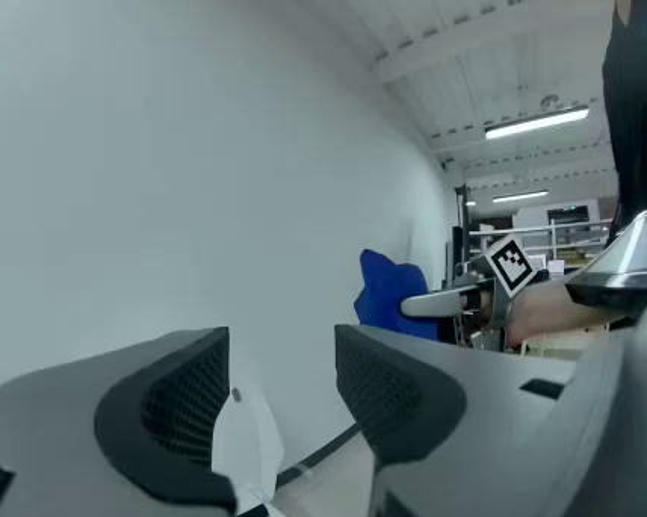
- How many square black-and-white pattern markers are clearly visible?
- One
- Nearer to camera: the spot at pixel column 156, row 94, or the spot at pixel column 442, row 148? Tell me briefly.
- Pretty sure it's the spot at pixel column 156, row 94.
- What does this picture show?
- A gripper's two dark-padded fingers are open in front of a plain pale wall, while a person's arm on the right is near another gripping device and a blue object.
- In this picture, how far from the camera is the spot at pixel column 102, row 304? Tell me briefly.
- Depth: 36.2 centimetres.
- Say how much deeper the spot at pixel column 148, row 99 sits than the spot at pixel column 85, row 203. Tell me briefly.
- Just about 8.0 centimetres.
- Estimate the distance between the camera and the blue cloth at column 390, row 289. Tell me briefly.
- 29.1 centimetres.
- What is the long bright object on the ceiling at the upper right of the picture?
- A fluorescent light
